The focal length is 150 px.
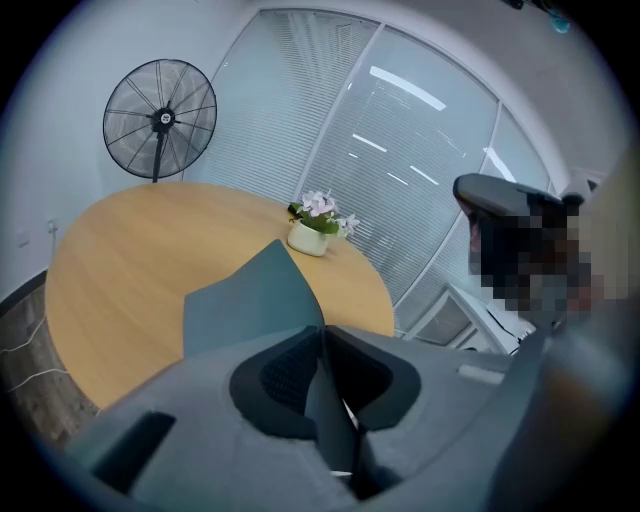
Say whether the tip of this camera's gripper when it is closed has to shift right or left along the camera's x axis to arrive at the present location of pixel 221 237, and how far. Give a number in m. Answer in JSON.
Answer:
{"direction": "left", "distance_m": 0.247}

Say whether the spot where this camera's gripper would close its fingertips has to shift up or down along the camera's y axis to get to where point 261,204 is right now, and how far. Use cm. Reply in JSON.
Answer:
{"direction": "up", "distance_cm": 28.9}

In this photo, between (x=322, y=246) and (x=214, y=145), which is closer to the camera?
(x=322, y=246)

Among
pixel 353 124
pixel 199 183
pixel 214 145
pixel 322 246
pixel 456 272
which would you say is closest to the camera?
pixel 322 246

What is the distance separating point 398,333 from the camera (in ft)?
4.266

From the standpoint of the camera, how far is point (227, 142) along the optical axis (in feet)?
2.841

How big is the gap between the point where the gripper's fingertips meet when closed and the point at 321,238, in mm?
338

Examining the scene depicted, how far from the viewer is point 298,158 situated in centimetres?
87.7

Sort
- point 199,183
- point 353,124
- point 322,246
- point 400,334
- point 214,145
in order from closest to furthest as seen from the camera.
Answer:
point 322,246 < point 199,183 < point 353,124 < point 214,145 < point 400,334

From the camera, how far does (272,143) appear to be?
2.800 ft

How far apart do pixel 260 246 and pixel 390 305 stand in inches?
15.37

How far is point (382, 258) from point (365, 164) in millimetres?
655

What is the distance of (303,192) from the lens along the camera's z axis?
0.950m

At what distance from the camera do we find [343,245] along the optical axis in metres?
0.685

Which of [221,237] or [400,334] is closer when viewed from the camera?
[221,237]

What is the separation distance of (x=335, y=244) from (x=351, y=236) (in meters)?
0.406

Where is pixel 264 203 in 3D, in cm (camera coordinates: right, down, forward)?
(-28.4, -25.1, 74.1)

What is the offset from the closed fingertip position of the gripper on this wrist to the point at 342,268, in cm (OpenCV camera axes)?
(6.6, 0.0, 35.9)

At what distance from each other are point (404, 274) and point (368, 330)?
0.982m

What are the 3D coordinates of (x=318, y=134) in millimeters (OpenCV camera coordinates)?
(-3, -736, 806)

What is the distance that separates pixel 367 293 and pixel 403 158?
0.906 metres

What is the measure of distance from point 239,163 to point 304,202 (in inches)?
34.92

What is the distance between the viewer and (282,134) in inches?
32.52

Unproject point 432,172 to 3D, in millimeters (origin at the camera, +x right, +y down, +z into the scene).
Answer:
(752, -526, 793)

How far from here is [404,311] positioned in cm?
119.4

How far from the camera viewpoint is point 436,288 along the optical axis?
107.9cm

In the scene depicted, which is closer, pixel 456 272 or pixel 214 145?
pixel 214 145
